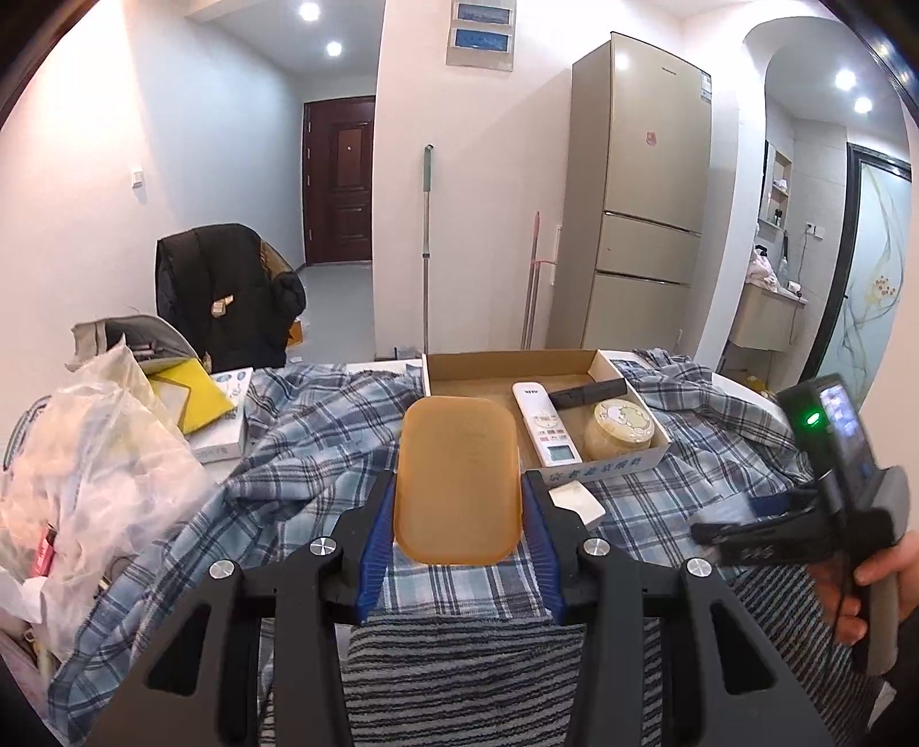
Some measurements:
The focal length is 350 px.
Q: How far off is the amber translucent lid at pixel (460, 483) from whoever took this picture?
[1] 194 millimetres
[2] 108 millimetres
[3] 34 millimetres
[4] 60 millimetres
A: [2]
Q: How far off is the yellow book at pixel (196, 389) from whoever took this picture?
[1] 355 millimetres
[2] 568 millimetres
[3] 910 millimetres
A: [1]
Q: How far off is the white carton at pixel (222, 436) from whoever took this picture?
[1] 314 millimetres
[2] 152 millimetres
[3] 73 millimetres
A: [1]
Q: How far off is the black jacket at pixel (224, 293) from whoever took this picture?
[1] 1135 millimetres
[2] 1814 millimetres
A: [1]
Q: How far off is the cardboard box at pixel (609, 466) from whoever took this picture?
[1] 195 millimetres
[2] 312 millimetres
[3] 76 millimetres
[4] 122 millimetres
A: [2]
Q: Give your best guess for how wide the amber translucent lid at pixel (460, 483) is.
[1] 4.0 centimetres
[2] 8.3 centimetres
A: [1]
